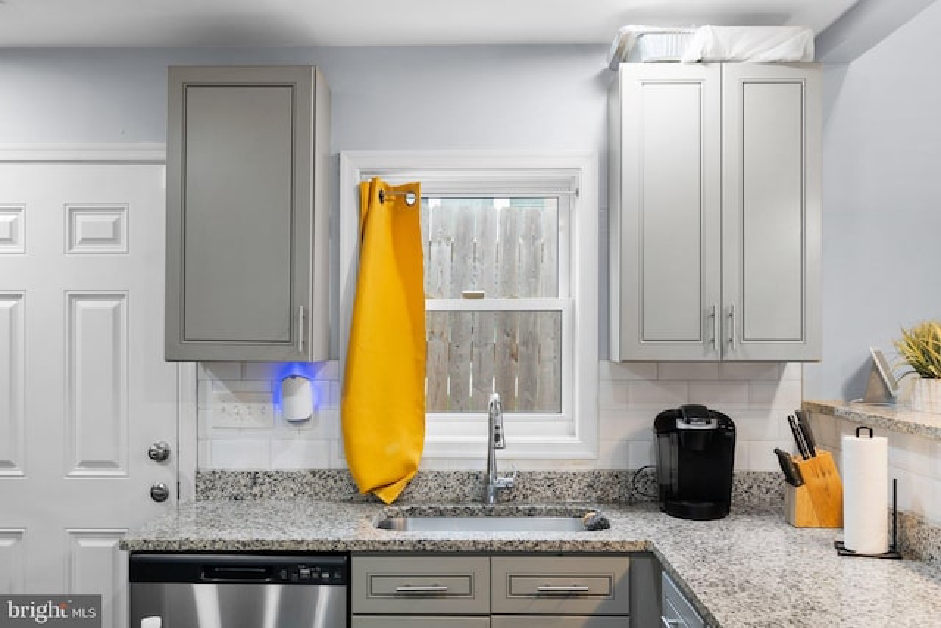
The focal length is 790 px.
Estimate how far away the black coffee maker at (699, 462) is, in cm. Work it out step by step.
Edges: (694, 404), (694, 520)
True size ~ 37.6 cm
Size in pixels = 520 - 404 = 116 px
Distance from the camera = focal length * true size / size in pixels = 790 * 37.6 / 116 = 256.1 cm
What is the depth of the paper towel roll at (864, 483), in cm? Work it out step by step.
Edges: (864, 427), (867, 555)
True size ~ 34.1 cm
Size in pixels = sqrt((867 - 864)**2 + (555 - 427)**2) = 128 px
Distance from the camera = focal length * true size / size in pixels = 790 * 34.1 / 128 = 210.5 cm
